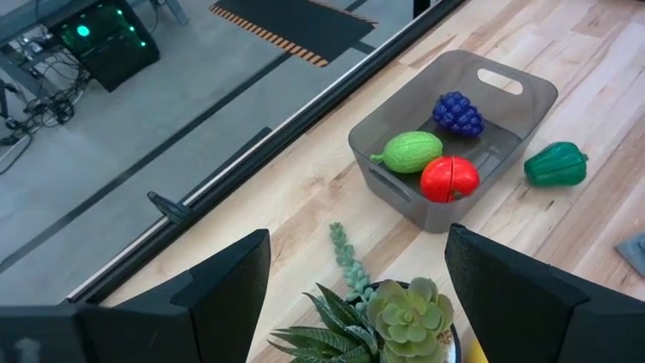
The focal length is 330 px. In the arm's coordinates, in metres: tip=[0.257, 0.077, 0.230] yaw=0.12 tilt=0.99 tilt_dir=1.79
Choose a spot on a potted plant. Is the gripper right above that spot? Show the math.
Potted plant: pixel (392, 323)
Where the gripper would land: (374, 339)
Offset right in the picture ≈ 0.015 m
Offset up in the picture ≈ 0.012 m
Picture right, in the arm's axes = (cos(yaw), sin(yaw)) = (cos(0.12), sin(0.12)) = (0.993, 0.120)
Picture up, in the arm's axes = (-sin(yaw), cos(yaw)) = (-0.120, 0.993)
Move = offset right * picture right + offset up * picture up = 0.015 * (0.993, 0.120) + 0.012 * (-0.120, 0.993) = (0.013, 0.014) m
New position = tip + move = (0.257, 0.077) + (0.013, 0.014) = (0.270, 0.091) m
Length of the move = sqrt(0.013^2 + 0.014^2) = 0.019 m
Lined up (within 0.02 m)? 0.019 < 0.02, so yes
